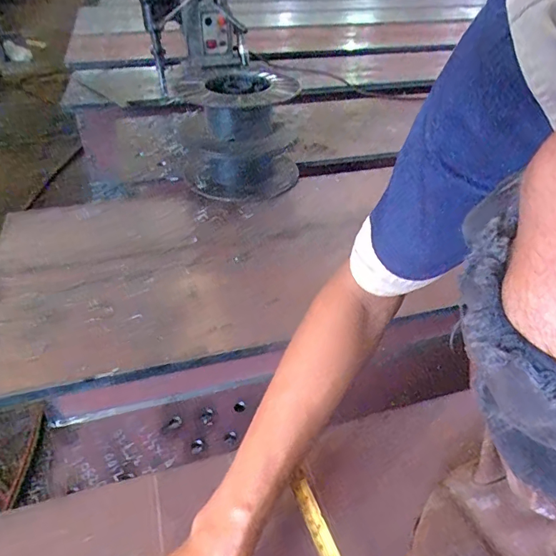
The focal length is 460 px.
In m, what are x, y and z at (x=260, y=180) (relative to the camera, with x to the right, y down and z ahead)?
(-0.039, -0.221, 1.036)

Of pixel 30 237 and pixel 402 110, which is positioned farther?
pixel 402 110

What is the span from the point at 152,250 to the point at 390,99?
1.186m

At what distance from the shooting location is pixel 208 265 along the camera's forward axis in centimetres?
82.4

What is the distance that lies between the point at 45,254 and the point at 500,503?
0.910 meters

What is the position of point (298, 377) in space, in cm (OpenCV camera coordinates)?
(1.7, 8.1, 37.5)

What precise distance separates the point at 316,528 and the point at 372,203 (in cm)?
73.4

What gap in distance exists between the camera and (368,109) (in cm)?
153.3

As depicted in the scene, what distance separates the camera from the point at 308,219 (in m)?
0.925

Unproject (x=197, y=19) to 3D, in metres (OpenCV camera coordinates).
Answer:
(-0.287, -0.918, 1.615)

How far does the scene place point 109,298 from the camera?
71.4 cm

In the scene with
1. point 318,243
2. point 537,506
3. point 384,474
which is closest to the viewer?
point 537,506

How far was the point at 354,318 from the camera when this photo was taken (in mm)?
391

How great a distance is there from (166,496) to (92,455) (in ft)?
1.818

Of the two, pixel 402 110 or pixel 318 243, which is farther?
pixel 402 110

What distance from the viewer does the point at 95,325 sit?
66.7 centimetres

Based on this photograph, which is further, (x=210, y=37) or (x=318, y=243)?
(x=210, y=37)

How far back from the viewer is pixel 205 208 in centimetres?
96.3

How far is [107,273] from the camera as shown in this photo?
2.585ft

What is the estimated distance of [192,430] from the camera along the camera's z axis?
0.995 metres

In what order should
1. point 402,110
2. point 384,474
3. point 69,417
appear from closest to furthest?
point 384,474 → point 69,417 → point 402,110

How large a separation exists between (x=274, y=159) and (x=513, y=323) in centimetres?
93.7

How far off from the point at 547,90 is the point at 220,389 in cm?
96.4
